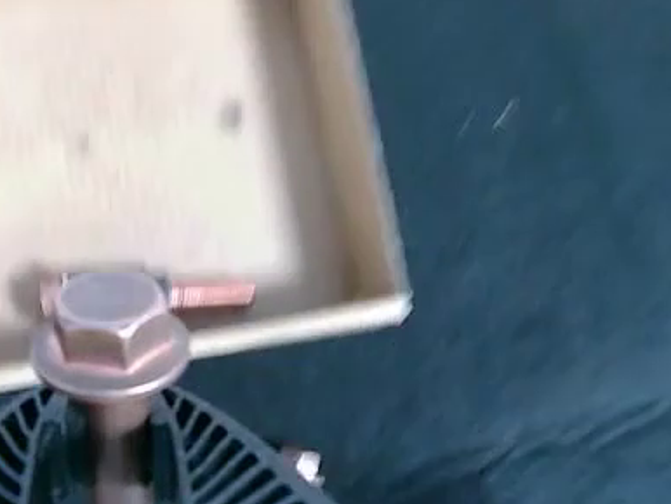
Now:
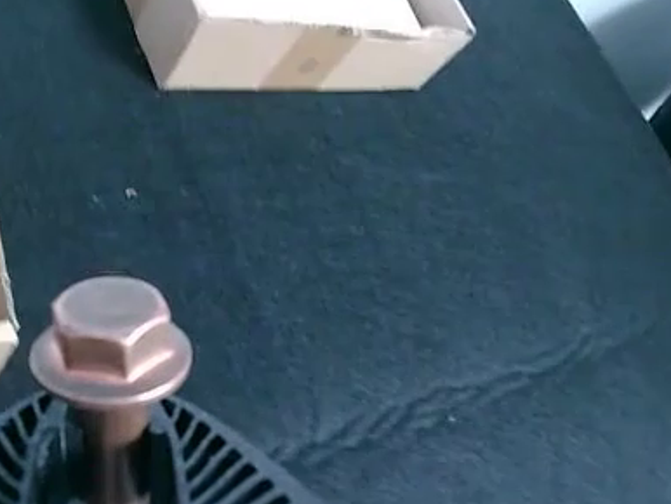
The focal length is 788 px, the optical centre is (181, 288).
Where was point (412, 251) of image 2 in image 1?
out of view
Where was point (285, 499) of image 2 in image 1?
on the gripper
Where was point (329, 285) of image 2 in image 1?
out of view
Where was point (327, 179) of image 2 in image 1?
out of view
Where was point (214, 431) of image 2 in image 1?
on the gripper
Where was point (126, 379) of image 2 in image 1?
moved
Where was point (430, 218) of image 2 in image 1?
out of view
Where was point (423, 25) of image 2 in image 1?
out of view
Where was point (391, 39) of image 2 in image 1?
out of view
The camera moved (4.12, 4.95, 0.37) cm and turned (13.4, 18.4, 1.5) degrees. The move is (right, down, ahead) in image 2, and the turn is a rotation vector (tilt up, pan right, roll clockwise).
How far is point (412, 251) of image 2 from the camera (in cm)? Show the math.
In image 1: out of view, so can't triangulate
Estimated depth ≈ 40.6 cm
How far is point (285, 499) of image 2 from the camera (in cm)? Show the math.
In image 1: it moves with the camera, so can't triangulate
Estimated depth ≈ 9.6 cm
